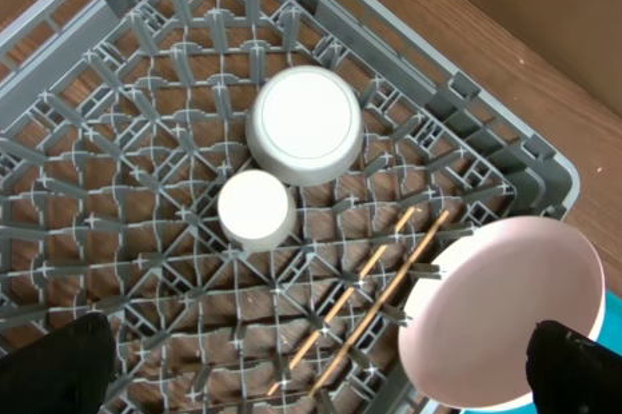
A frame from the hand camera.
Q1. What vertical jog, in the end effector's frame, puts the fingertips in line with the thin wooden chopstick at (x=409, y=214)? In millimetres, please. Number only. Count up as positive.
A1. -165

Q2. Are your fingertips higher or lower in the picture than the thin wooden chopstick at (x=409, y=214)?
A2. lower

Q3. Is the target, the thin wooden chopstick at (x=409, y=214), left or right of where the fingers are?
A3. right

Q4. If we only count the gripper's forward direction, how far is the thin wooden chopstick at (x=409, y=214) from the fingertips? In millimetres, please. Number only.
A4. 338

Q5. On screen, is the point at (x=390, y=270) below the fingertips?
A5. no

